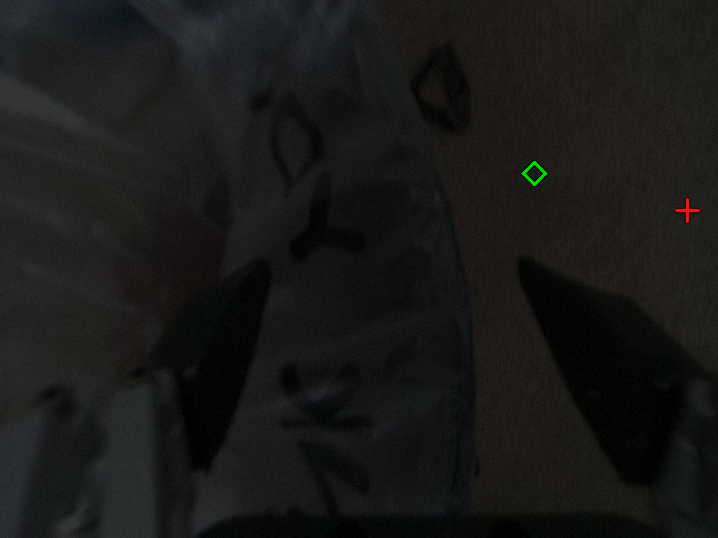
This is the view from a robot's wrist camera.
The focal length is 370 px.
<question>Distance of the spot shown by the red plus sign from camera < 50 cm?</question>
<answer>Yes.</answer>
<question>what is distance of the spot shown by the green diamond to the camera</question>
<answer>33.1 cm.</answer>
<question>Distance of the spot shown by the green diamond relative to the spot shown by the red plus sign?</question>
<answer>12.1 cm.</answer>
